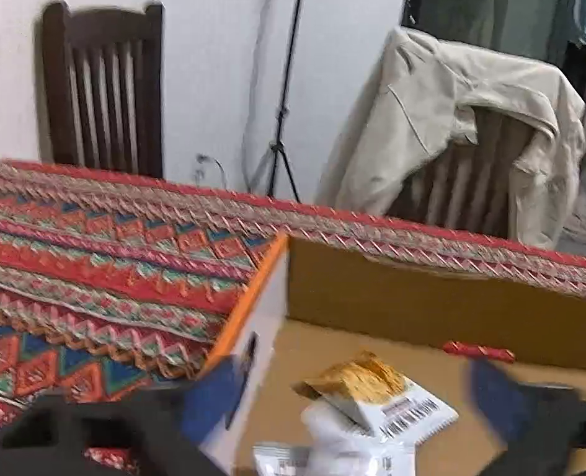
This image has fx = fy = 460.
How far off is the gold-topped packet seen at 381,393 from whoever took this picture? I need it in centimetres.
About 26.8 centimetres from the camera.
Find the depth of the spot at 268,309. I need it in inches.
It's 11.5 inches away.
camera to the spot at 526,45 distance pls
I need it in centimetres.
About 165.1 centimetres from the camera.
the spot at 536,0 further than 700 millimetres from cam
Yes
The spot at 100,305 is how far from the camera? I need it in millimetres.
About 337 millimetres.
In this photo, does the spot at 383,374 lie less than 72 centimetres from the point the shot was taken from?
Yes
